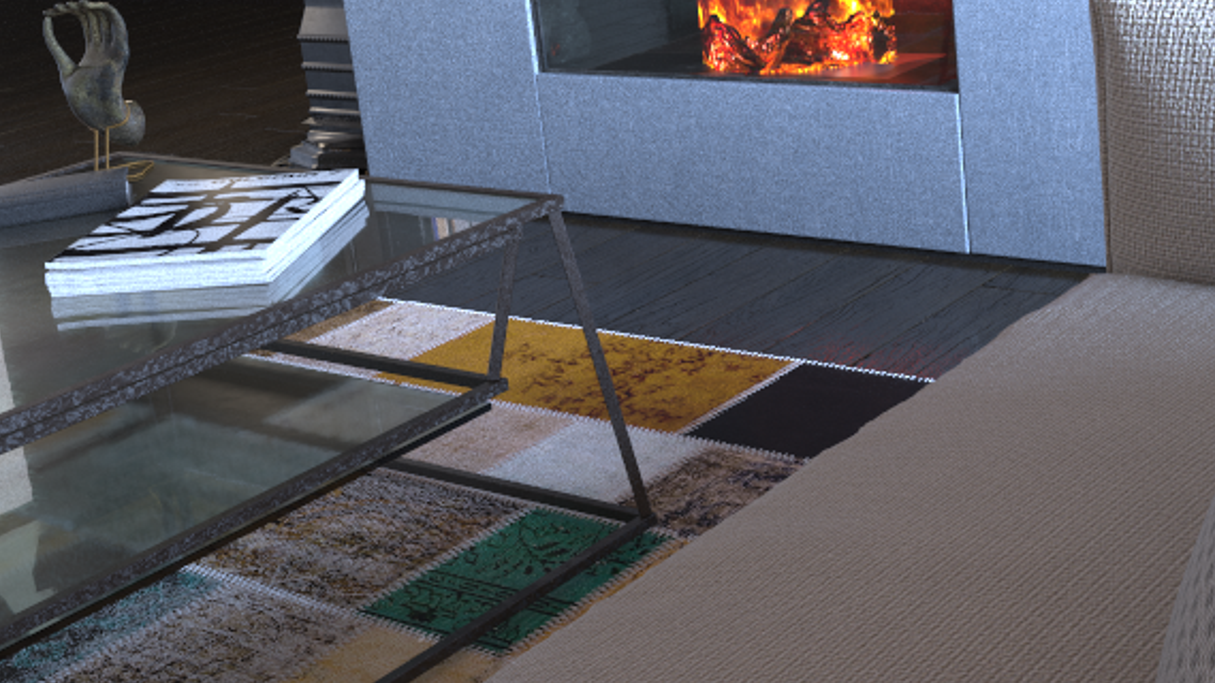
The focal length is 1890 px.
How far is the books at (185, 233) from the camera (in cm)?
194.8
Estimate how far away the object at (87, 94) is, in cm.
229.1
